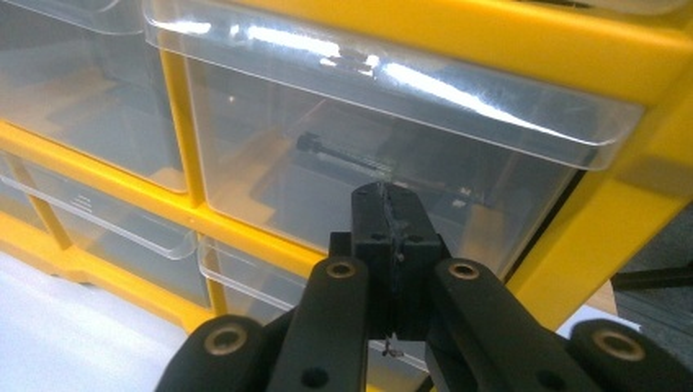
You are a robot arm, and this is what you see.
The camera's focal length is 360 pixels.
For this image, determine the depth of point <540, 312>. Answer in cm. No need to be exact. That's 10 cm.
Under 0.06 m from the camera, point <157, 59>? no
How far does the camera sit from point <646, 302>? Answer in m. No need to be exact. Estimated at 1.03 m.
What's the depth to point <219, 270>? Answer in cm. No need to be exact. 16 cm from the camera.
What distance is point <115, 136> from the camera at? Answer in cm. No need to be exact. It's roughly 14 cm from the lens.
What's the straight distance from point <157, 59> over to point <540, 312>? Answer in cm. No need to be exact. Close to 13 cm.
